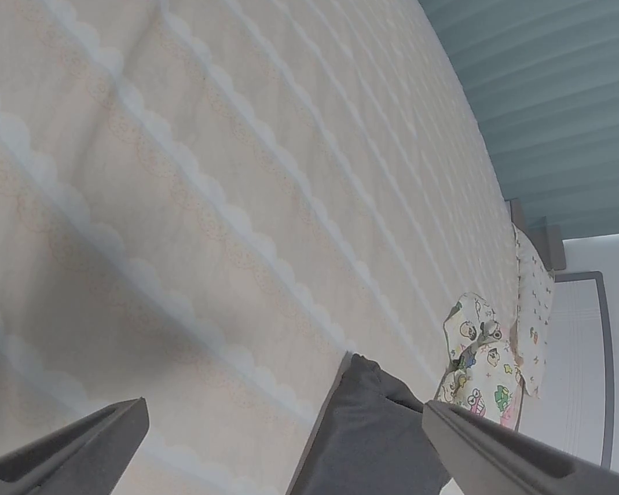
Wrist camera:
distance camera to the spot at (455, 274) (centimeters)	56.0
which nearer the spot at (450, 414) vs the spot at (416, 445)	spot at (450, 414)
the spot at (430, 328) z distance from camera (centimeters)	44.4
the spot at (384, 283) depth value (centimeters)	35.1
